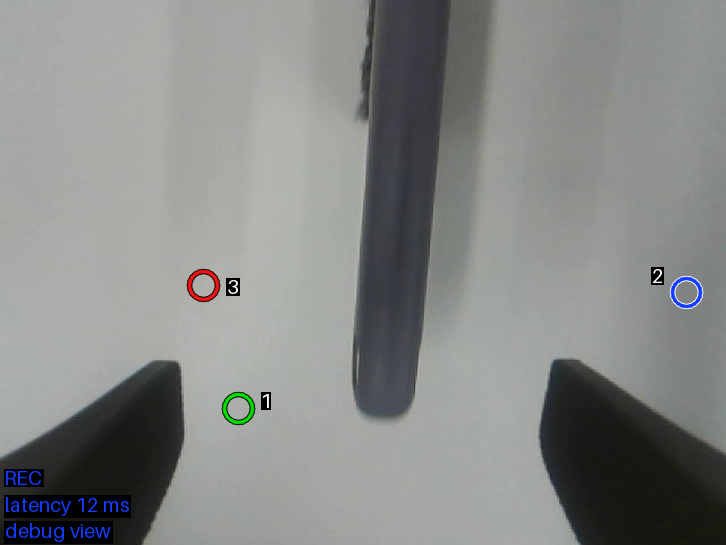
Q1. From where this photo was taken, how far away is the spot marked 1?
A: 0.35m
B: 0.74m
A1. A

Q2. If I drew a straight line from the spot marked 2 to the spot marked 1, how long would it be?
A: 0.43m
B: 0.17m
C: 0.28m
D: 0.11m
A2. C

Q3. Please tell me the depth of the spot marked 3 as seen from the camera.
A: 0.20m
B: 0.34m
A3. B

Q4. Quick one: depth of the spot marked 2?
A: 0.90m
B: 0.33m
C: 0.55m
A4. B

